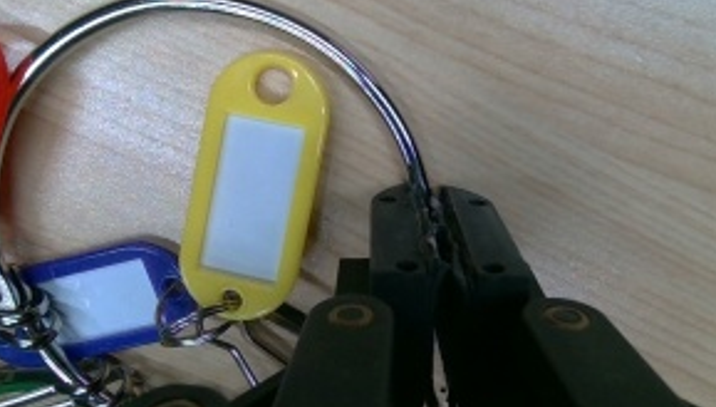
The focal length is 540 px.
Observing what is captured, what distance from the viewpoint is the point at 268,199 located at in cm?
10.1

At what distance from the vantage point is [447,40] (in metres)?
0.097

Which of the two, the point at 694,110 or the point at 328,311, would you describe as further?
the point at 694,110

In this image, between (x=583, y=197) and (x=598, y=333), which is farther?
(x=583, y=197)

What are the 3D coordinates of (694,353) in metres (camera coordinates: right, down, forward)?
(0.075, 0.033, 0.116)

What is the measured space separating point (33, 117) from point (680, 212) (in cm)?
12.7

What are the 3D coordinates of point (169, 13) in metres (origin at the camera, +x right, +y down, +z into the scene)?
(-0.033, -0.034, 0.097)

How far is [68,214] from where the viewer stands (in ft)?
0.359

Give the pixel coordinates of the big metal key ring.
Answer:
[167,3]

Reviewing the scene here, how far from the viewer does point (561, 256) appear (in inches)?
4.30

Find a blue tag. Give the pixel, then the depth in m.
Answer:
(92, 296), 0.112 m

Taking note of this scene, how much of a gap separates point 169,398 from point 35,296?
2.63 inches

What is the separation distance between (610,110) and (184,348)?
10.0 cm

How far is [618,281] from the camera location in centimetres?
11.1

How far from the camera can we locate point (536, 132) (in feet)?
0.334

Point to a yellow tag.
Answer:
(253, 204)

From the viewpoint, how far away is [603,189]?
105 millimetres

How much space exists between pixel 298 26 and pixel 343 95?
1.4cm

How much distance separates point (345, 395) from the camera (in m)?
0.058
